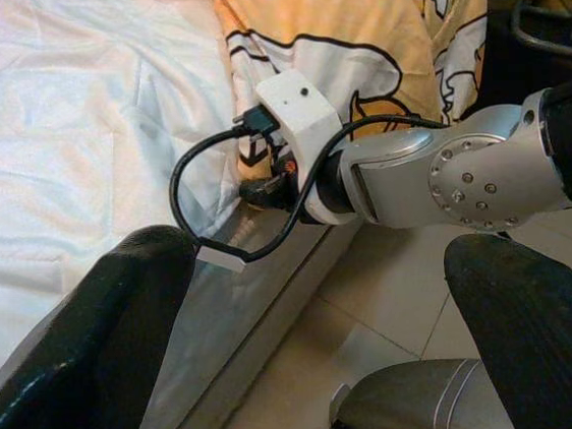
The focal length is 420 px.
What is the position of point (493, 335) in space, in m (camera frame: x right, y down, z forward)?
(0.042, 0.025, 0.083)

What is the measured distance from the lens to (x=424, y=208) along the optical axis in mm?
245

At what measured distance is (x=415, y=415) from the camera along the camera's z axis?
331 mm

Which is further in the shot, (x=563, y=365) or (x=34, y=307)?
(x=34, y=307)

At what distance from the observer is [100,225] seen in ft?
0.896

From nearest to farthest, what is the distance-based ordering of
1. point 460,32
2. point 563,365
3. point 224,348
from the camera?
1. point 563,365
2. point 224,348
3. point 460,32

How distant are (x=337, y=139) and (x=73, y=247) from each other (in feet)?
0.626

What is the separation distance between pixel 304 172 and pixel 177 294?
0.687ft

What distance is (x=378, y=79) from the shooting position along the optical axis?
0.480 m

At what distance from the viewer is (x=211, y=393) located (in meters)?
0.508

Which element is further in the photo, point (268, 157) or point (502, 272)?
point (268, 157)

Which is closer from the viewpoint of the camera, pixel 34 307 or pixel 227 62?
pixel 34 307

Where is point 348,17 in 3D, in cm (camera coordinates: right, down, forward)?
(7.0, -21.8, 45.5)

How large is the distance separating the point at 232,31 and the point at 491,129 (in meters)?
0.283

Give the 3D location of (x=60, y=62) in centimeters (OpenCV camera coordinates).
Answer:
(-19.6, -13.3, 35.7)

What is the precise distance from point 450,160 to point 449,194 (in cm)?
2.0

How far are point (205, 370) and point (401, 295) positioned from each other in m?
0.600

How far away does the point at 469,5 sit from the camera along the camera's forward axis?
744mm

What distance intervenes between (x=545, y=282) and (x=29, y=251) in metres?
0.277

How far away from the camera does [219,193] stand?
1.117 feet

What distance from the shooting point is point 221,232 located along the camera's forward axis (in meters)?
0.337

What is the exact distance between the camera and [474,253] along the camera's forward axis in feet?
0.301

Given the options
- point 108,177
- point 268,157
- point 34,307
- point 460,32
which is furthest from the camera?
point 460,32
